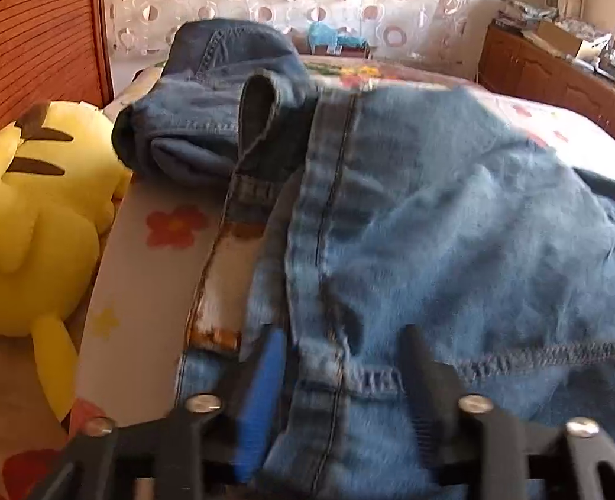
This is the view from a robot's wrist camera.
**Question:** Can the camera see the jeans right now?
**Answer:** yes

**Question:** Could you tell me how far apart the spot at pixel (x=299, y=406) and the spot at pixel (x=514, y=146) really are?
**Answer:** roughly 0.232 m

